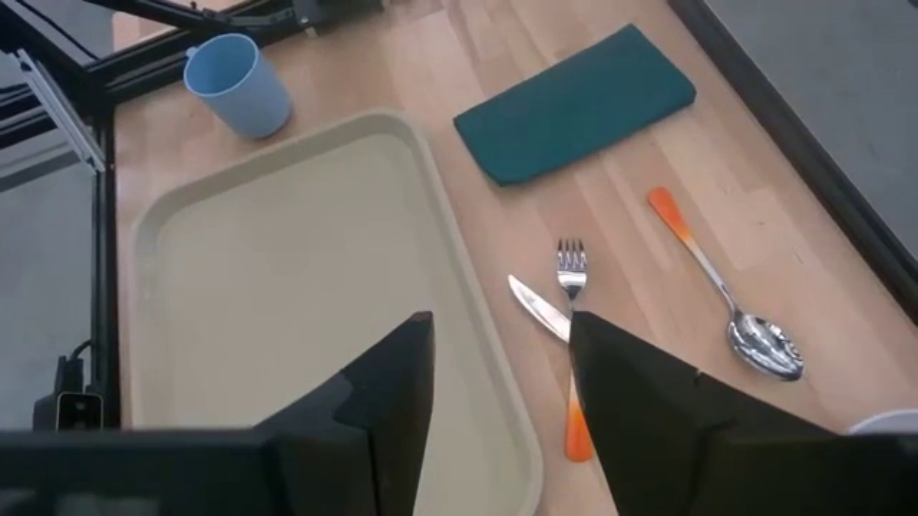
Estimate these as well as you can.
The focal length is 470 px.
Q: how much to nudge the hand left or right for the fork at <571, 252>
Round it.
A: 4 inches to the right
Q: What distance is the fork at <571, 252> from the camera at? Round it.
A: 17 inches
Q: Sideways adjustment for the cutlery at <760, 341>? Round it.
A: 9 inches to the right
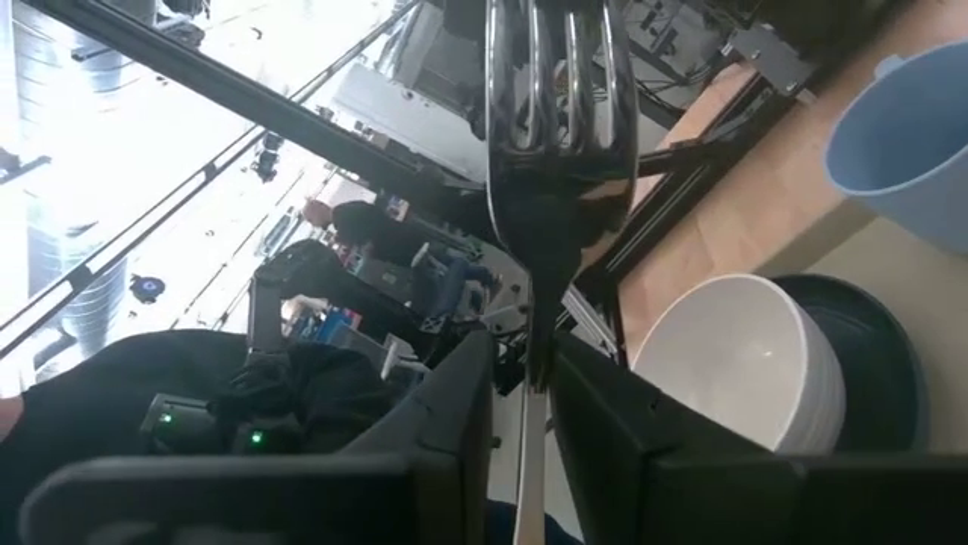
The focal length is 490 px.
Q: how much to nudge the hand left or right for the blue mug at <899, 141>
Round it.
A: 9 inches to the right
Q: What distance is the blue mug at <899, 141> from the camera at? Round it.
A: 11 inches
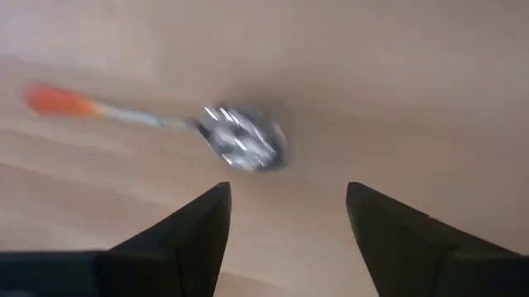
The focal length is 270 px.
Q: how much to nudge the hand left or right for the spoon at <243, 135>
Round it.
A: 1 inch to the left
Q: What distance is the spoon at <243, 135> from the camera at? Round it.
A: 6 inches
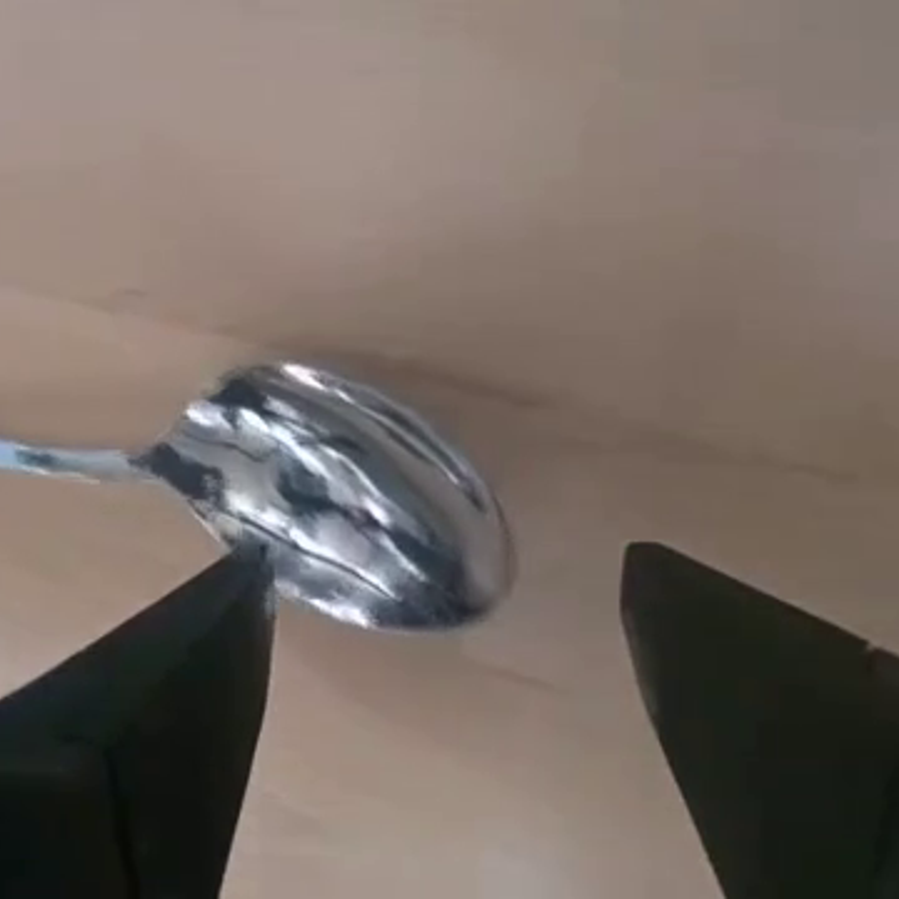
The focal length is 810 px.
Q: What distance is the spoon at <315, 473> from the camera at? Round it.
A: 5 inches
